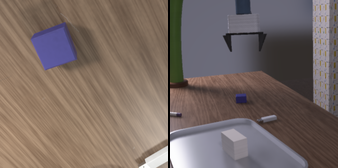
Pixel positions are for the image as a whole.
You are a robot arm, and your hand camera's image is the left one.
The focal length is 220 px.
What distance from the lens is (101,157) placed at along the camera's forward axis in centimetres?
29.5

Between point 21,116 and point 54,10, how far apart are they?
12.9cm

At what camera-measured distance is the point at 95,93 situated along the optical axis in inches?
9.83

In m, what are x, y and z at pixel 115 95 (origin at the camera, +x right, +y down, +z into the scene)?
(0.035, 0.013, 0.252)

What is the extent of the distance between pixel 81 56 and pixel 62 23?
4.0 cm

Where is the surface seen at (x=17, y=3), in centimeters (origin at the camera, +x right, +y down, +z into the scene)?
(-6.2, -7.4, 20.3)

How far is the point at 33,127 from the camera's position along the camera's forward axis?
10.60 inches

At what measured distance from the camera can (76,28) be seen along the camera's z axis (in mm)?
216

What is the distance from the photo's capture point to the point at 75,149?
0.943 ft

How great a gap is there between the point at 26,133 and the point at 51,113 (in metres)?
0.044

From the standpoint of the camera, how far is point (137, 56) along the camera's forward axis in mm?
231

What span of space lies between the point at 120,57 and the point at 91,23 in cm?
4.7

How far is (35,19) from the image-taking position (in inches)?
8.27

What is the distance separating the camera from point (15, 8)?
0.671ft
